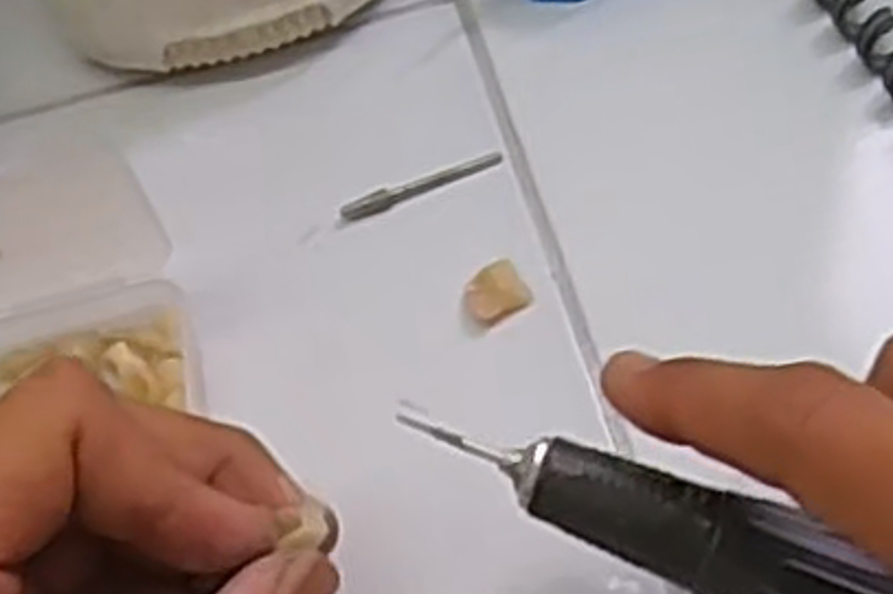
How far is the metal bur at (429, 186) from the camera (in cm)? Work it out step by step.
Edges: (338, 218), (500, 153)
Physical span ≈ 4.5 cm
Apparent span = √((500 − 338)² + (218 − 153)²) = 175 px
Focal length ≈ 1370 px
Distance from the camera = focal length × physical span / apparent span = 1370 × 4.5 / 175 = 35.2 cm
